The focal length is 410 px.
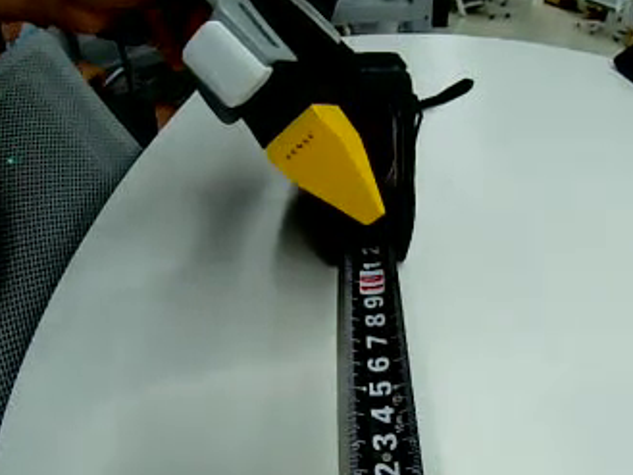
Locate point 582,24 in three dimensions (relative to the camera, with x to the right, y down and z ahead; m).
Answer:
(2.592, -2.412, 3.205)

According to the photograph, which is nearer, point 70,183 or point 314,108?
point 314,108

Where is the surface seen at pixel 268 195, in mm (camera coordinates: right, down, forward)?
(-30, -27, 254)

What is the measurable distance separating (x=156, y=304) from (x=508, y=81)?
0.370m

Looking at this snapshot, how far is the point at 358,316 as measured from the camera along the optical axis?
149mm

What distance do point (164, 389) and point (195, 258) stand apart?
79 millimetres

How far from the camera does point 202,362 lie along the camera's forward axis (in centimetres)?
17.1

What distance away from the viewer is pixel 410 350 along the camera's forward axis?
0.159 m

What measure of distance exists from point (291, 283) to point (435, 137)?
0.160 meters

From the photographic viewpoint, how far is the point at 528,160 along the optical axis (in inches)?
9.87

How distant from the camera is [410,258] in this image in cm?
19.7

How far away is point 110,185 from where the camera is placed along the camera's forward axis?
31.8 centimetres

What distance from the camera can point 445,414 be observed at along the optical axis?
0.137 meters

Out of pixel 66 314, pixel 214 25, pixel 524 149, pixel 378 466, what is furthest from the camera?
pixel 524 149

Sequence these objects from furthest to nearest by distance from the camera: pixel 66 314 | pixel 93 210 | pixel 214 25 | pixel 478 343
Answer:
pixel 93 210, pixel 66 314, pixel 478 343, pixel 214 25

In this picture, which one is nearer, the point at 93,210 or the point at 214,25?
the point at 214,25

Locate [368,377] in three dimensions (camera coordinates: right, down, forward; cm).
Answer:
(1.7, 4.7, 12.9)

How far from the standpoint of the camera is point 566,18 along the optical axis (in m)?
3.345

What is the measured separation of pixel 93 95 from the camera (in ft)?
1.019

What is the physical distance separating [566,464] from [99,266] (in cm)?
26.8

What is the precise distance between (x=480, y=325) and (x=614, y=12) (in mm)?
4668

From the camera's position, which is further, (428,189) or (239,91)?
(428,189)

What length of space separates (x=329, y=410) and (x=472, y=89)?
318 mm
